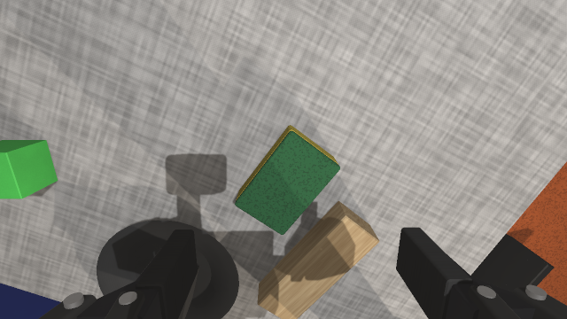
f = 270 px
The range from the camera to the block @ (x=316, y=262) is 28 centimetres.
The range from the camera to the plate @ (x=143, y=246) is 30 centimetres.
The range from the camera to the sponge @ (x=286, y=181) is 25 centimetres.
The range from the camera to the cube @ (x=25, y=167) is 24 centimetres.
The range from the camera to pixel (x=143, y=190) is 28 centimetres.
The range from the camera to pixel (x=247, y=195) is 25 centimetres.
